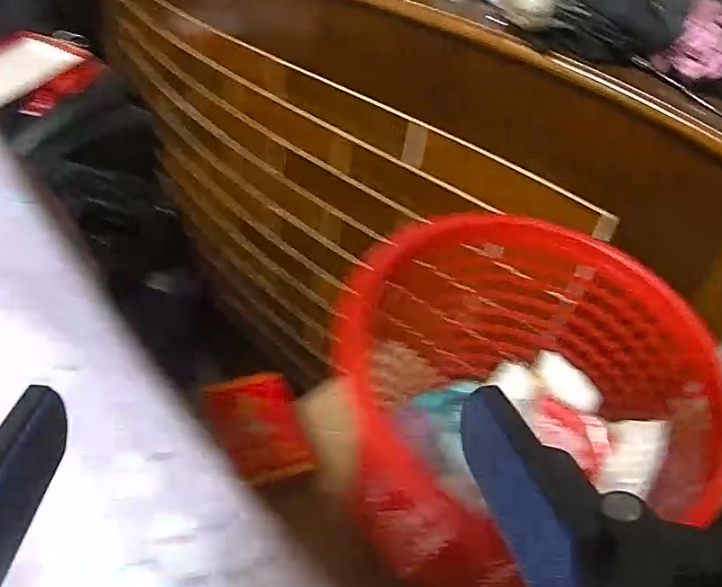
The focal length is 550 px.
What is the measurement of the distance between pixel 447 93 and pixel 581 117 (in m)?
0.129

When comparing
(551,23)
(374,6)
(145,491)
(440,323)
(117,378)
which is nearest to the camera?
(145,491)

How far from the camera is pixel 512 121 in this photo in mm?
459

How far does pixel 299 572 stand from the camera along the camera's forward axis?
0.632 feet

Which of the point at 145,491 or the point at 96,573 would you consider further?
the point at 145,491

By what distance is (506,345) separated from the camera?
36.1 cm

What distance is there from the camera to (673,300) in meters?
0.284

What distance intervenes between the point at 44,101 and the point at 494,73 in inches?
29.86

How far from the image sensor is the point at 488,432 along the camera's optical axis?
0.359ft

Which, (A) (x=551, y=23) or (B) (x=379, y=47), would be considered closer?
(A) (x=551, y=23)

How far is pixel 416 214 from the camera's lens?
23.13 inches

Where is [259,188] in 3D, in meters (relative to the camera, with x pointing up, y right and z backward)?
(0.145, -0.138, -0.742)

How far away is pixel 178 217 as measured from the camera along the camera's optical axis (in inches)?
37.83

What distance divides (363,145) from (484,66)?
7.03 inches

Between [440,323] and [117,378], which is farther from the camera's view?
[440,323]

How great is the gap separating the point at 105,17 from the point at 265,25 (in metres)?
0.677

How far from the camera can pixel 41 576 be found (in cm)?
16.5

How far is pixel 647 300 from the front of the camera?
0.296 meters

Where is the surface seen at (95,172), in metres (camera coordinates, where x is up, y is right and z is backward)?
(0.202, -0.444, -0.836)

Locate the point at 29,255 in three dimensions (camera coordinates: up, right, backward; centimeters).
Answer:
(1.9, -19.0, -27.7)

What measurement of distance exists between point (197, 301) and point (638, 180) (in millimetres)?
758

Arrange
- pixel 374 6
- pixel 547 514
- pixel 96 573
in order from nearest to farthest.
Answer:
pixel 547 514 → pixel 96 573 → pixel 374 6

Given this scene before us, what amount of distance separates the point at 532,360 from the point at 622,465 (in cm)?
10.5
